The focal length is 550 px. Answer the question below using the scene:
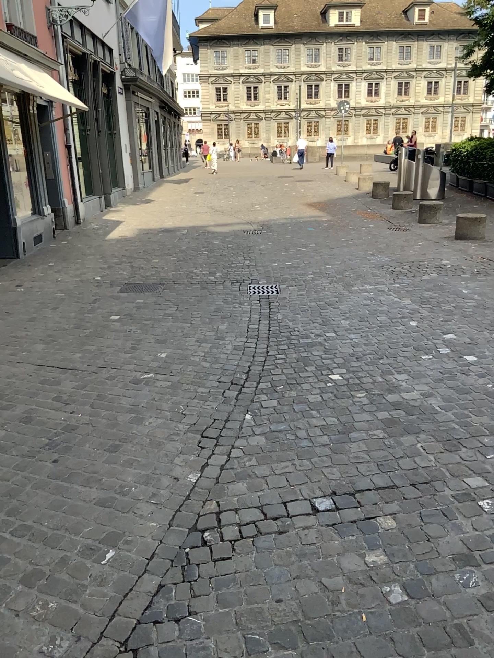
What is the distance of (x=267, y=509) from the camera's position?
8.23 ft

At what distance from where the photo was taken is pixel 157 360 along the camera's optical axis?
4375mm

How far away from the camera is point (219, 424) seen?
335 cm

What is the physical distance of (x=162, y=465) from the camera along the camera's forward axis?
114 inches

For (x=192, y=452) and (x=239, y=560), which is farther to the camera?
(x=192, y=452)

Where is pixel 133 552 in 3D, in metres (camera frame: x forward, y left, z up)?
(2.26, 0.46, -0.95)

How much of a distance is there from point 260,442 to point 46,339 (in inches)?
103

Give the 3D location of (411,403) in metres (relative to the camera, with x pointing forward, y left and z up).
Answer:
(3.45, -1.04, -0.52)

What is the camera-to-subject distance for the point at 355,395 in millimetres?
3621

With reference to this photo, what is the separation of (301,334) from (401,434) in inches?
74.7

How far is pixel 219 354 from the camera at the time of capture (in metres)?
4.48

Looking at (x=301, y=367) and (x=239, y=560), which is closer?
(x=239, y=560)

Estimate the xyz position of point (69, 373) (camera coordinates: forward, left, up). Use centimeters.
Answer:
(411, 132, -38)

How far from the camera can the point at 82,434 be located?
10.5ft

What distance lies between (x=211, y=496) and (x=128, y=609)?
726 millimetres

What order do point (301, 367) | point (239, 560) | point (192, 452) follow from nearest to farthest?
point (239, 560)
point (192, 452)
point (301, 367)

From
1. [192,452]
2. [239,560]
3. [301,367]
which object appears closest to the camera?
[239,560]

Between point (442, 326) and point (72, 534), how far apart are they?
3.63m

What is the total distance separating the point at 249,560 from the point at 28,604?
0.83 metres

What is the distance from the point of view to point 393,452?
2.91 m

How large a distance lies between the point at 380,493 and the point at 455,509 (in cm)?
33

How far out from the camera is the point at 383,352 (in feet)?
14.2
